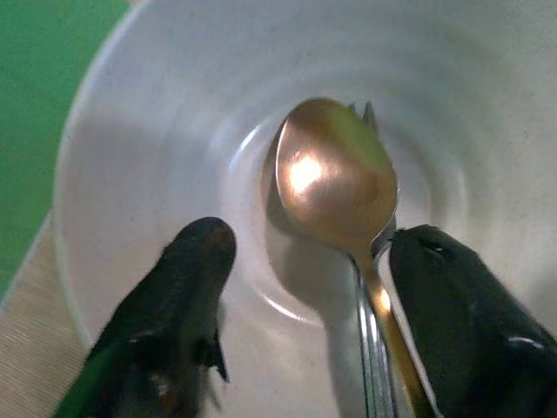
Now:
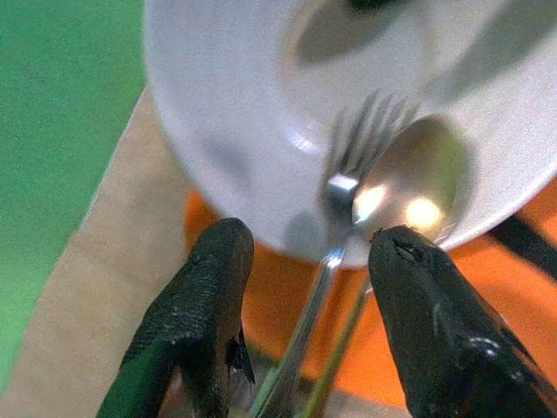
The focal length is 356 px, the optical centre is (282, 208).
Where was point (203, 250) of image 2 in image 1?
on the gripper
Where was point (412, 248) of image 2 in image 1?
on the gripper
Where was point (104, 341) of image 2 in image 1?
out of view
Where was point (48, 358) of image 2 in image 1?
out of view
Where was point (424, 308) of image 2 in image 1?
on the gripper
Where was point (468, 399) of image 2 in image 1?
on the gripper
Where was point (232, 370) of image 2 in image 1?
on the gripper
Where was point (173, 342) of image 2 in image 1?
on the gripper
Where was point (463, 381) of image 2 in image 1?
on the gripper
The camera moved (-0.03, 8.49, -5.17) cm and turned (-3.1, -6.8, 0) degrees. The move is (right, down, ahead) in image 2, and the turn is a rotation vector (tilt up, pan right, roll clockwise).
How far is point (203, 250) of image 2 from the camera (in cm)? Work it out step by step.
Same point in image 1: it moves with the camera, so can't triangulate
Estimated depth ≈ 7.7 cm
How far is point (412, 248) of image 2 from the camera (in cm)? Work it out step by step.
Same point in image 1: it moves with the camera, so can't triangulate
Estimated depth ≈ 7.8 cm
